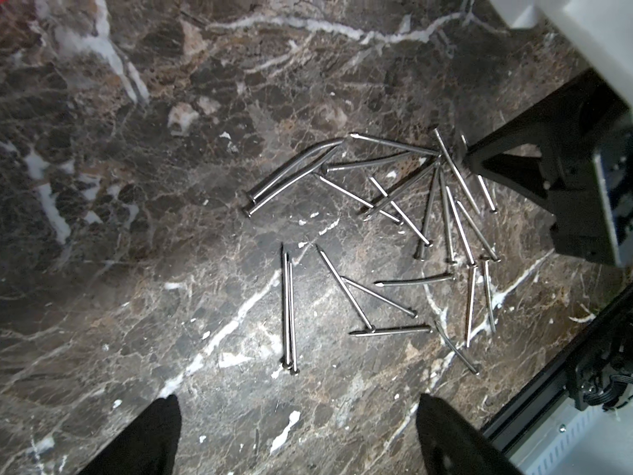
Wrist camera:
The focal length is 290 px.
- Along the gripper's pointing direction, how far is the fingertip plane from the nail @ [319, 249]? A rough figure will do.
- That'd be 10 centimetres.
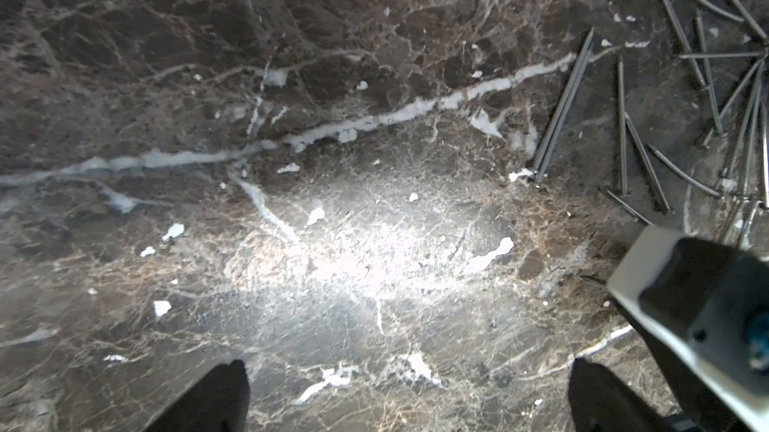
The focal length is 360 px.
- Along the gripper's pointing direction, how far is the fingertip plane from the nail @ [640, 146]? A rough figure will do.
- That'd be 13 centimetres.
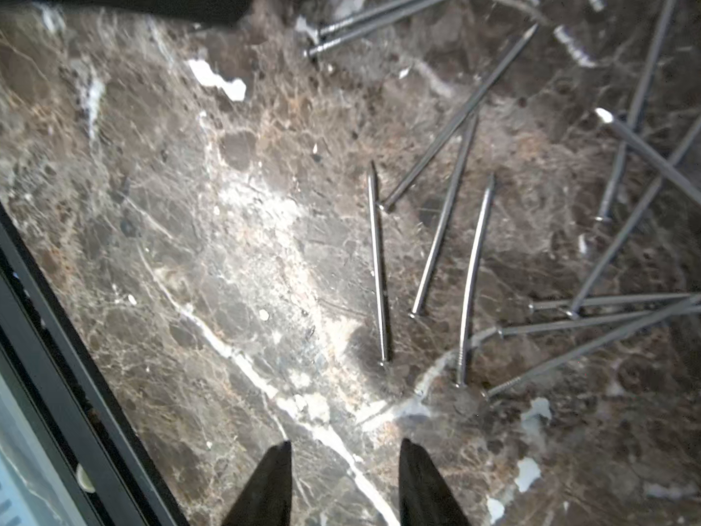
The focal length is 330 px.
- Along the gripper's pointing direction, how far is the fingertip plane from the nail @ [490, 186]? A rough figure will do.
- That'd be 5 centimetres.
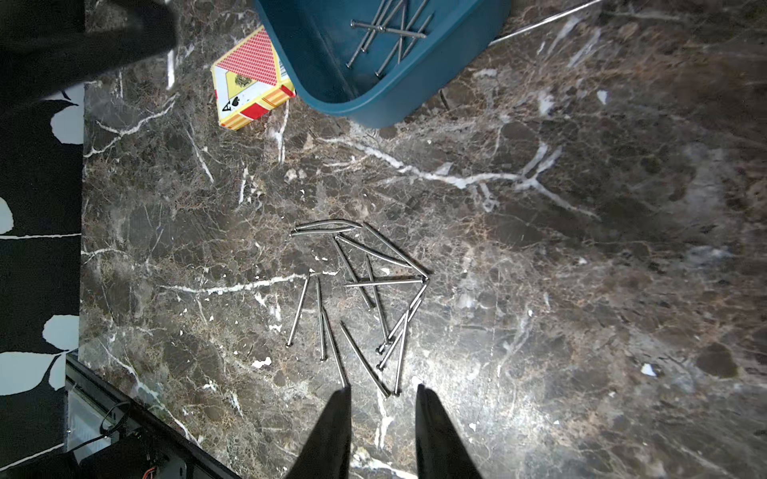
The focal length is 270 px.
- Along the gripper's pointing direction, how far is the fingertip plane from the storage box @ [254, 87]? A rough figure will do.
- That'd be 24 centimetres.
